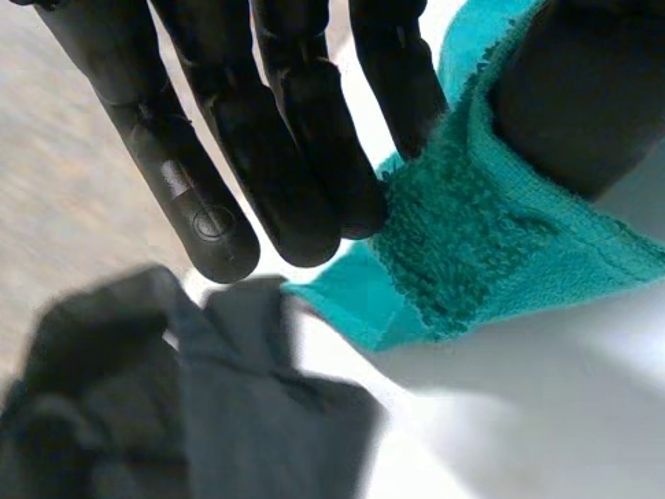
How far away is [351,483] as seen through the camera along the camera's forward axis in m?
0.263

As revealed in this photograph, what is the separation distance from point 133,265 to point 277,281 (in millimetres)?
362

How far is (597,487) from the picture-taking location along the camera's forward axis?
20.2cm

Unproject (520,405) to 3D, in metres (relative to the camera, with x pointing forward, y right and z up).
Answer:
(0.244, 0.088, -0.073)

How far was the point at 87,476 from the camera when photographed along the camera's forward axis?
0.306 m

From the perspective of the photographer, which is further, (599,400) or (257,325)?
(257,325)

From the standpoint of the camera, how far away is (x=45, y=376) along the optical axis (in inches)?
12.89

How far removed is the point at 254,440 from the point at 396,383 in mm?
86

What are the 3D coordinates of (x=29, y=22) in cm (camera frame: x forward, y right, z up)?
(61.8, -33.0, 24.7)

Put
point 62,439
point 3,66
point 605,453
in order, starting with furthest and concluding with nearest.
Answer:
point 3,66
point 62,439
point 605,453

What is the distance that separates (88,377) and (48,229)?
37.8cm

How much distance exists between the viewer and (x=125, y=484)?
0.990 feet

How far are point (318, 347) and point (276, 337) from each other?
0.031 m

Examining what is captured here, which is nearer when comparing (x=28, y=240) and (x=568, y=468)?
(x=568, y=468)

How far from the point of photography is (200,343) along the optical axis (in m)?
0.298

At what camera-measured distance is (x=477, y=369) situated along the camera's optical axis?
0.888 feet

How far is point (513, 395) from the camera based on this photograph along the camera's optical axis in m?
0.249

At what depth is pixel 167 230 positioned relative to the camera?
28.36 inches

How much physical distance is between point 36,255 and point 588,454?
64.9 cm

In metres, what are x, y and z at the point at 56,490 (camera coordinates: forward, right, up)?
(0.292, -0.148, -0.130)

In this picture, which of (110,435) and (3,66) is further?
(3,66)

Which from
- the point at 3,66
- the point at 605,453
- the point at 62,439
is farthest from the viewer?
the point at 3,66

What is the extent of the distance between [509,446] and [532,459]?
13 millimetres
